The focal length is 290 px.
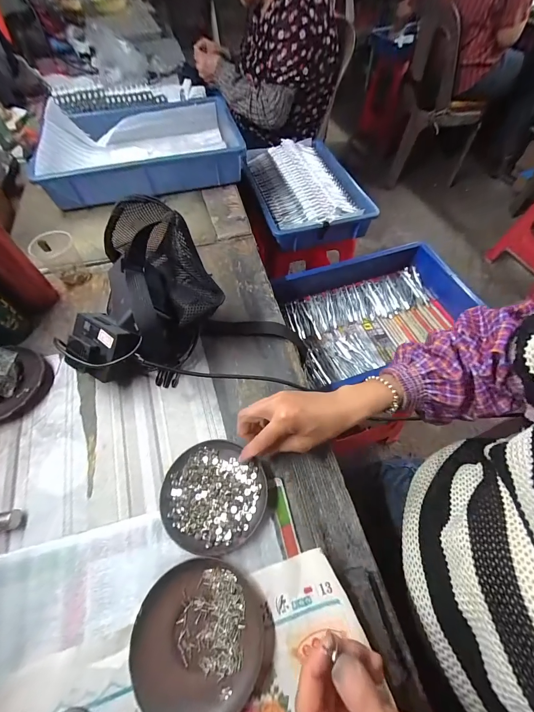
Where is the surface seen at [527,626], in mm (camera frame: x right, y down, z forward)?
(226, 234, 251)

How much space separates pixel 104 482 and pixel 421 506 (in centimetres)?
40.5

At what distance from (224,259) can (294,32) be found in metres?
0.744

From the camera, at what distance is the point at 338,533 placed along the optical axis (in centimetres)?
32.4

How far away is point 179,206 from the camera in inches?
24.20

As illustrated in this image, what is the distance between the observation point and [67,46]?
102.0cm

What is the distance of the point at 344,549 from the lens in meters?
0.315

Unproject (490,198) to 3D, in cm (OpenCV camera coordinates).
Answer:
(122.1, -86.2, 158.7)

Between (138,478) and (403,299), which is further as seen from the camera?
(403,299)

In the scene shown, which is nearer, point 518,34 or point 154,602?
point 154,602

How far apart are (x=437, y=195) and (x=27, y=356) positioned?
2.014 metres

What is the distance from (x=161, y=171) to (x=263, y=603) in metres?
0.738

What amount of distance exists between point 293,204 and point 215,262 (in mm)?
370

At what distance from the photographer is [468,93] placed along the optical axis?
1.313 m

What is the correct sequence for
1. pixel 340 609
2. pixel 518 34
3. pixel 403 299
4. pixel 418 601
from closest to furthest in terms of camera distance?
pixel 340 609 < pixel 418 601 < pixel 403 299 < pixel 518 34

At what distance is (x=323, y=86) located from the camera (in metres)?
0.927

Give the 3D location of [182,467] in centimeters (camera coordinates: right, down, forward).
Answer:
(-10.1, 13.3, 34.5)

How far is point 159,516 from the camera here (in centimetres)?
32.3

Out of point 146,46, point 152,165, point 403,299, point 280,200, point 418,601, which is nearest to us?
point 418,601

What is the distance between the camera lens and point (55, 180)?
55.9cm

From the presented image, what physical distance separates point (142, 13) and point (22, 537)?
2.062m

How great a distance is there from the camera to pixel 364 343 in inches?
24.44

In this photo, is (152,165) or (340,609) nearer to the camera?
(340,609)
